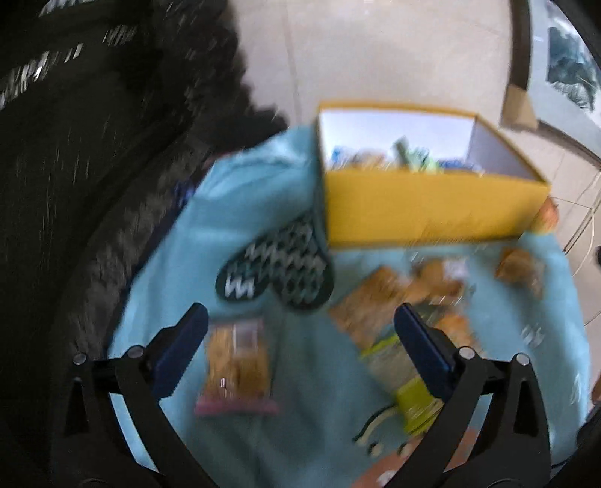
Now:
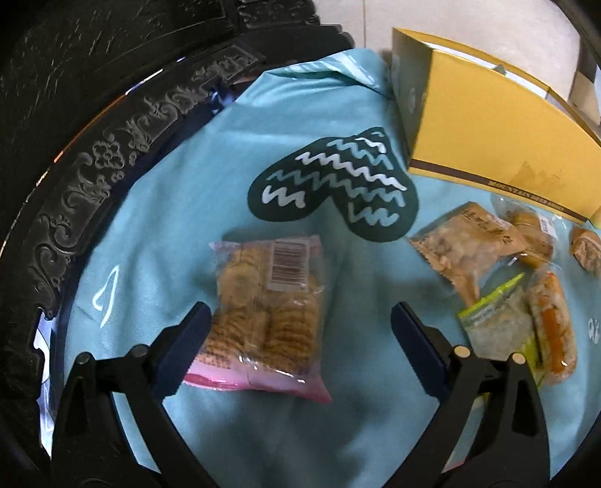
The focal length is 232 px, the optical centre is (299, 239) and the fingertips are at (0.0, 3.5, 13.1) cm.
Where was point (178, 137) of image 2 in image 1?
[156, 239]
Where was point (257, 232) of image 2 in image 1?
[224, 316]
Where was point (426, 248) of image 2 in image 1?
[336, 316]
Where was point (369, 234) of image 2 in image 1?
[298, 309]
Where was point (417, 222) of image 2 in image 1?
[333, 293]
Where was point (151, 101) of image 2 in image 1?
[131, 213]
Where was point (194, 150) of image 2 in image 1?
[171, 248]
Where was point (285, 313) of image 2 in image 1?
[245, 367]
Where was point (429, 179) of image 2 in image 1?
[347, 253]
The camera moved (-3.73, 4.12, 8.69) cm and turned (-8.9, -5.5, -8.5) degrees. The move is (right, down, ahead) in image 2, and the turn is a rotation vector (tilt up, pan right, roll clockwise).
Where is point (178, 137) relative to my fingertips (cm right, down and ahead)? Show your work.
In image 1: (156, 239)
Lens distortion: too large to triangulate
Estimated depth ≈ 21.4 cm
Right of the camera ≈ -13.4 cm
Down from the camera ≈ -11.3 cm
From the fingertips = (right, down, depth) - fingertips = (-13.4, -11.3, 21.4) - (0.0, 3.5, 13.1) = (-13.4, -14.8, 8.3) cm
Between the fingers? no
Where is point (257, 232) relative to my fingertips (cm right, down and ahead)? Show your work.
In image 1: (224, 316)
Lens distortion: too large to triangulate
Estimated depth ≈ 17.7 cm
Right of the camera = (x - centre x) × depth / focal length = (257 - 299) × 17.7 / 232 = -3.2 cm
Down from the camera = (y - centre y) × depth / focal length = (232 - 239) × 17.7 / 232 = -0.5 cm
From the fingertips = (right, down, depth) - fingertips = (-3.2, -0.5, 17.7) - (0.0, 3.5, 13.1) = (-3.2, -4.0, 4.6) cm
Between the fingers? no
